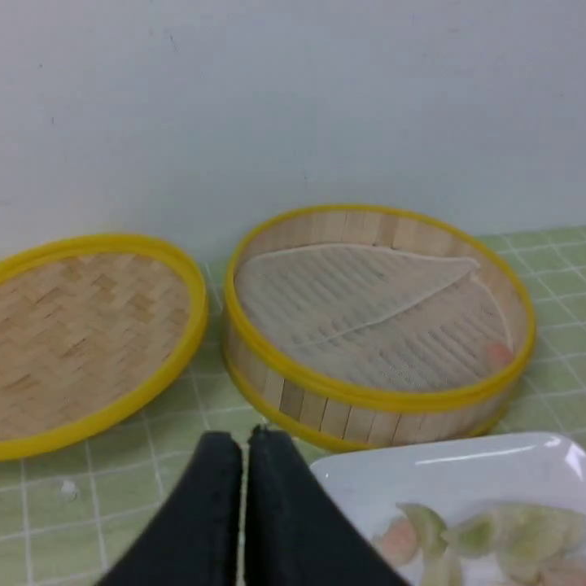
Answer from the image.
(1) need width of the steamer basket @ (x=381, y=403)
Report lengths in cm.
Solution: 24.8 centimetres.
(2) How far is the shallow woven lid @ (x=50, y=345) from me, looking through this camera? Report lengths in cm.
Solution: 61.4 centimetres.
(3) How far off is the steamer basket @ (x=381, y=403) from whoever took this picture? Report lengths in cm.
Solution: 52.2 centimetres.
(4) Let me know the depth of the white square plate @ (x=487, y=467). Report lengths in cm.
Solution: 54.8 centimetres.
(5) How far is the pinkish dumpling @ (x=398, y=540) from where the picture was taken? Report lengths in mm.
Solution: 501 millimetres.
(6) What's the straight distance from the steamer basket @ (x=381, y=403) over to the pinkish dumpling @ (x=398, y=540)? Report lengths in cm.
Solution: 9.3 centimetres.
